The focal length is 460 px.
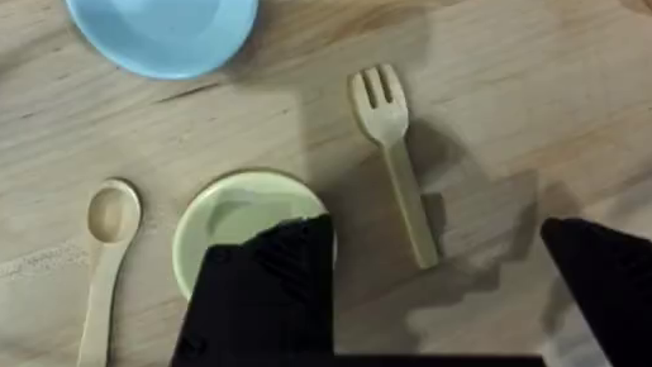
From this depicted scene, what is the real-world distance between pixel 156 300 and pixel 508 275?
19.9 centimetres

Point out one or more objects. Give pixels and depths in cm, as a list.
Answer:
- light blue plate (162, 9): 20.7 cm
- wooden spoon (100, 285): 21.9 cm
- wooden fork (395, 185): 24.8 cm
- pale yellow plate (238, 219): 22.5 cm

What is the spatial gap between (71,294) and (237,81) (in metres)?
0.128

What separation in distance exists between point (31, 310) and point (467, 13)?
0.855 feet

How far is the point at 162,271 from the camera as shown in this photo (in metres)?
0.227

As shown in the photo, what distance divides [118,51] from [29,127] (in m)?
0.052

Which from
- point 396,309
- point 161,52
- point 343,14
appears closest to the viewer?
point 161,52

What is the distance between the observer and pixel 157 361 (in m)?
0.233

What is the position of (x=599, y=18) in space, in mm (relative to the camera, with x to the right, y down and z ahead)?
(156, -94, 262)

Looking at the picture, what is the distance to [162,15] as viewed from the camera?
0.207 metres

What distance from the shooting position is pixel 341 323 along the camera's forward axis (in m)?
0.253

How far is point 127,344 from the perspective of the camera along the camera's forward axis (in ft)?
0.749

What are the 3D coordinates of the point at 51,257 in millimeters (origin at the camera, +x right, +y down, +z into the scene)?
(-127, 34, 215)

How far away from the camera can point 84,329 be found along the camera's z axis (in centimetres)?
22.1

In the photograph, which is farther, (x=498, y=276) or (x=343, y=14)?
(x=498, y=276)

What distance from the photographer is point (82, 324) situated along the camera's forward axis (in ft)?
0.728

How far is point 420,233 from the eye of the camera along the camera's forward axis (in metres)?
0.254

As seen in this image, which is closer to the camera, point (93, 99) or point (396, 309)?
point (93, 99)
